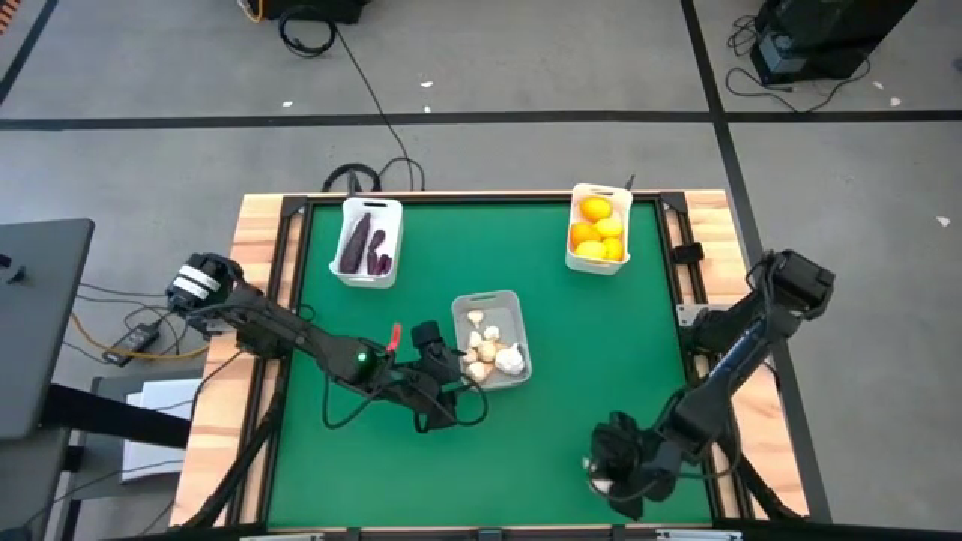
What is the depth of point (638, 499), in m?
0.770
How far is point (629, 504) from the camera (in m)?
0.755
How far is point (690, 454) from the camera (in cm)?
70.8
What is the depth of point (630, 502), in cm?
75.8
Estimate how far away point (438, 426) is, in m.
0.817
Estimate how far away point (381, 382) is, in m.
0.733
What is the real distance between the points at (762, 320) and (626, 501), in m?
0.350
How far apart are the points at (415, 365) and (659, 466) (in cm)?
40.2
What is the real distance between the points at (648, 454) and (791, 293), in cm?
31.1
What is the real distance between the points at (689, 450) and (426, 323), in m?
0.464
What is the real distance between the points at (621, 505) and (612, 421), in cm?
15.5
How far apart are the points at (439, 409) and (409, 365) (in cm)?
9.2
